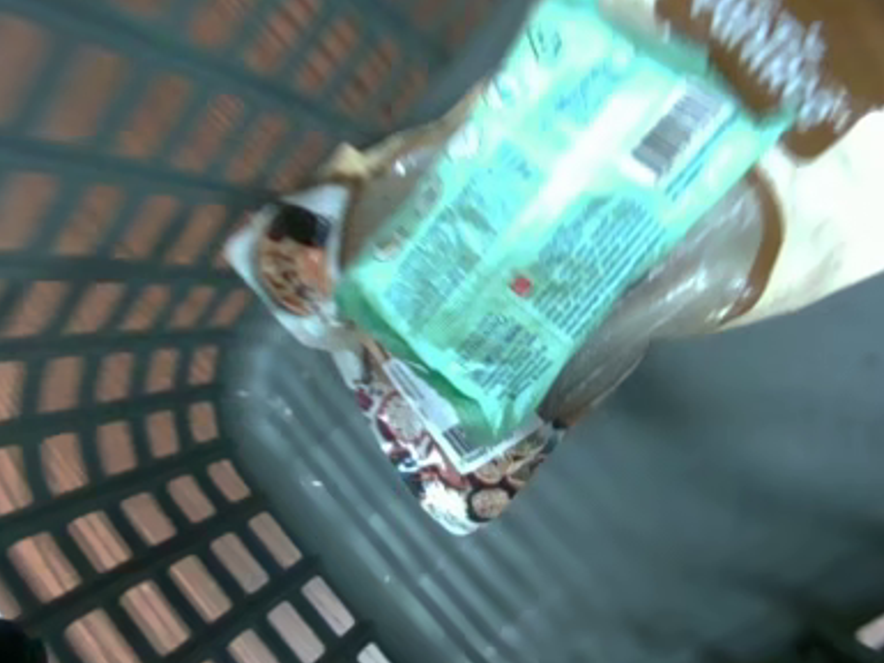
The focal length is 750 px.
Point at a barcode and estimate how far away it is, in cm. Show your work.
Position in the image: (696, 111)
Edge pixels: (643, 165), (713, 95)
Apparent size = √((713 − 643)² + (165 − 95)²) = 99 px
Real size ≈ 2.6 cm
Depth = focal length × real size / apparent size = 750 × 2.6 / 99 = 19.7 cm
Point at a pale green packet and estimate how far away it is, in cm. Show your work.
Position in the image: (604, 146)
Edge pixels: (403, 359), (683, 44)
Apparent size = √((683 − 403)² + (359 − 44)²) = 421 px
Real size ≈ 12.3 cm
Depth = focal length × real size / apparent size = 750 × 12.3 / 421 = 21.9 cm
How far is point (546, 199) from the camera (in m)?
0.219
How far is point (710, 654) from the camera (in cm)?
27.1
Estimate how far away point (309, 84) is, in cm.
22.8
